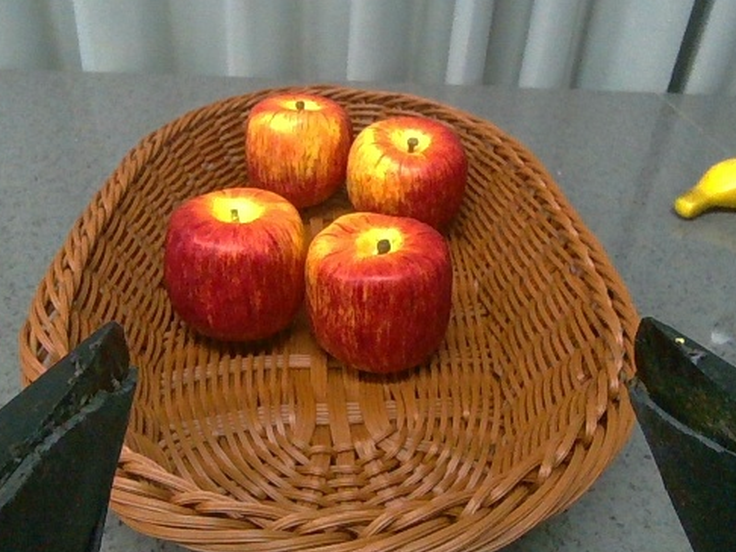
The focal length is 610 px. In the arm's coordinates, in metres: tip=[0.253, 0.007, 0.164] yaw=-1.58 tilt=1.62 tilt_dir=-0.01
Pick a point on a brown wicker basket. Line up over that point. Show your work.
Brown wicker basket: pixel (264, 449)
Spot straight below the gripper: below the picture
Offset right in the picture ~ -0.027 m
Offset up in the picture ~ 0.089 m
Picture right, in the arm's axes = (cos(yaw), sin(yaw)) = (cos(-1.58), sin(-1.58)) = (-0.009, -1.000)
Picture up, in the arm's axes = (-sin(yaw), cos(yaw)) = (1.000, -0.009)
Move = offset right * picture right + offset up * picture up = -0.027 * (-0.009, -1.000) + 0.089 * (1.000, -0.009) = (0.089, 0.026) m
Goal = tip + move = (0.253, 0.007) + (0.089, 0.026) = (0.342, 0.033) m
Distance to move = sqrt(0.089**2 + 0.026**2) = 0.093 m
Lined up before moving (within 0.02 m)? 0.093 >= 0.02, so no
